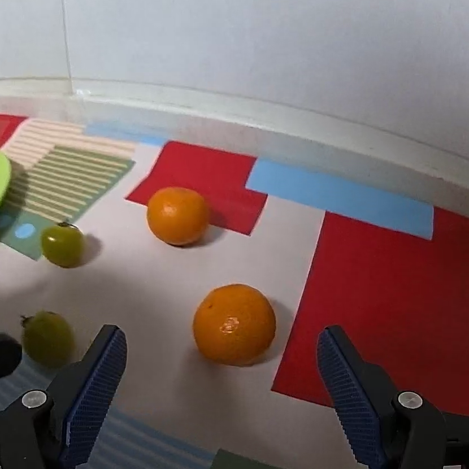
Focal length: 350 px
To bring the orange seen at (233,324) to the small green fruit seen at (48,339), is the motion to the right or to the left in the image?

Left.

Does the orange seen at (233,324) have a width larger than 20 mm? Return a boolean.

True

